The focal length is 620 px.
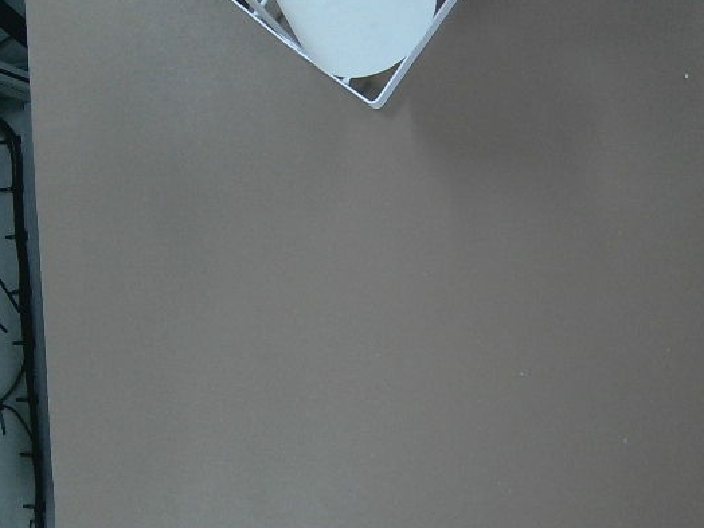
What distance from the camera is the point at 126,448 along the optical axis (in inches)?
18.08

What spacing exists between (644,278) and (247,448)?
0.284 m

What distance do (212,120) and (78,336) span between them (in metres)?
0.188

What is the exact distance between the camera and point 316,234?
16.61 inches

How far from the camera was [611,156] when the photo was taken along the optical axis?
374mm

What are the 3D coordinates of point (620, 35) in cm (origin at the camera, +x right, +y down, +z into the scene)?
(16.1, -13.7, 37.3)

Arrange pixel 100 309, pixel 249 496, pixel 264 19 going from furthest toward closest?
1. pixel 100 309
2. pixel 249 496
3. pixel 264 19

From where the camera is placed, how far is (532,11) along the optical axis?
38.6 cm

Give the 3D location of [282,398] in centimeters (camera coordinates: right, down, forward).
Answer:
(-4.7, 9.2, 42.9)

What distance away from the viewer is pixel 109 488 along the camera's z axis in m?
0.463

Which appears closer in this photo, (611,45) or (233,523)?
(611,45)

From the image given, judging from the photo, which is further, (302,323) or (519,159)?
(302,323)

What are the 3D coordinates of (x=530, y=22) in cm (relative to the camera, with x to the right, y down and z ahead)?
(11.0, -14.9, 38.6)

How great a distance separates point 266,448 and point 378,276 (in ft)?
0.470

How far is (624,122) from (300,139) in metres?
0.205

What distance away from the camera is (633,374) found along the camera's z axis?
0.371m

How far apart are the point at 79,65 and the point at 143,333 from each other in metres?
0.200

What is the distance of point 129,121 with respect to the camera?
45.7 centimetres

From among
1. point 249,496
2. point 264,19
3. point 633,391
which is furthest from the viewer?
point 249,496

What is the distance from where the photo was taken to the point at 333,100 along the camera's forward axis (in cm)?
41.9

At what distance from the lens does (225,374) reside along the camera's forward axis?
0.439 meters

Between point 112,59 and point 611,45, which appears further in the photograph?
point 112,59

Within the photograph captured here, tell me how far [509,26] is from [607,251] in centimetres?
15.3
